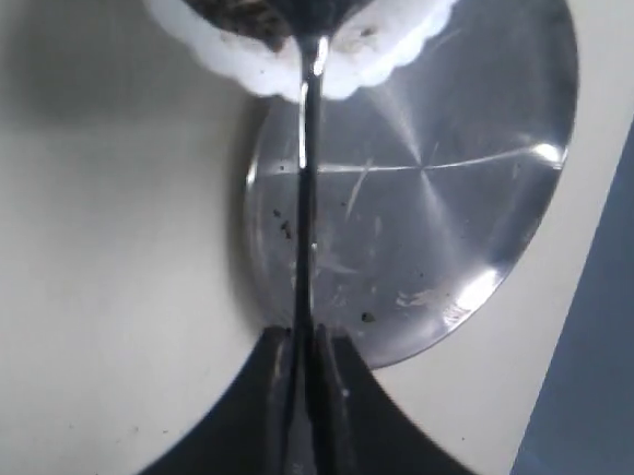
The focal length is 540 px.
| the surface at column 233, row 278 depth estimate | 27.4cm |
| spatial distance the surface at column 172, row 174 to the surface at column 365, row 108 | 10.9cm |
| the surface at column 138, row 37 depth | 20.5cm |
| camera-to-surface at column 172, row 174 distance | 23.4cm |
| closer to camera (the surface at column 344, row 377 vs the surface at column 365, row 108) | the surface at column 344, row 377 |
| depth reading for the surface at column 379, row 94 | 28.5cm |
| the surface at column 417, row 456 depth estimate | 7.1cm |
| d(the surface at column 417, row 456, the surface at column 138, row 37) | 18.9cm |
